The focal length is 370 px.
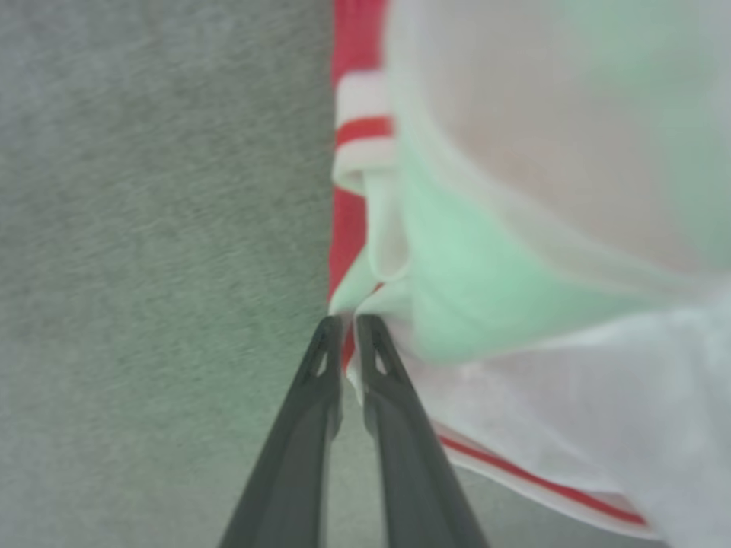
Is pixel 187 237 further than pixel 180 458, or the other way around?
pixel 180 458

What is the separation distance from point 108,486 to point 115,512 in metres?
0.02

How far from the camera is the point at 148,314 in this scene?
112mm

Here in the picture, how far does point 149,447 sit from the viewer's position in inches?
5.09

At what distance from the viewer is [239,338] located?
0.11 metres

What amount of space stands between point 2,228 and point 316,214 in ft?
0.31

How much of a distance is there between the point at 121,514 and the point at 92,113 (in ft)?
0.50

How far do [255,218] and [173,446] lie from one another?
91 millimetres

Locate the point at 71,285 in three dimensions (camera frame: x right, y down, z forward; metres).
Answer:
(-0.089, 0.003, 0.109)

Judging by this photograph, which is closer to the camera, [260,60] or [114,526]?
[260,60]

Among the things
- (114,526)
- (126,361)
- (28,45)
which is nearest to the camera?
(28,45)

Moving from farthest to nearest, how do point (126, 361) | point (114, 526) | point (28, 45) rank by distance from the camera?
1. point (114, 526)
2. point (126, 361)
3. point (28, 45)

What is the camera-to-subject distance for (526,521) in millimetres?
142

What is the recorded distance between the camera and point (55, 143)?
9.7cm

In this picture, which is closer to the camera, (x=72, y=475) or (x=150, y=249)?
(x=150, y=249)

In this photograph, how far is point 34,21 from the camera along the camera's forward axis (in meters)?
0.09

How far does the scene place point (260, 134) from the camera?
96 millimetres

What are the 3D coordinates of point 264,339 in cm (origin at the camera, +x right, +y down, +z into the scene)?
(-3.1, 2.0, 11.4)

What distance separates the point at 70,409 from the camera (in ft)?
0.41

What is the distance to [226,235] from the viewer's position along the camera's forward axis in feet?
0.34

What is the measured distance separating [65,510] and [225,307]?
0.413 ft

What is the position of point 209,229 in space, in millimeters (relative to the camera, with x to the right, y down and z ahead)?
(-44, -12, 103)

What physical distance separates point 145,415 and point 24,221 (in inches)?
2.82
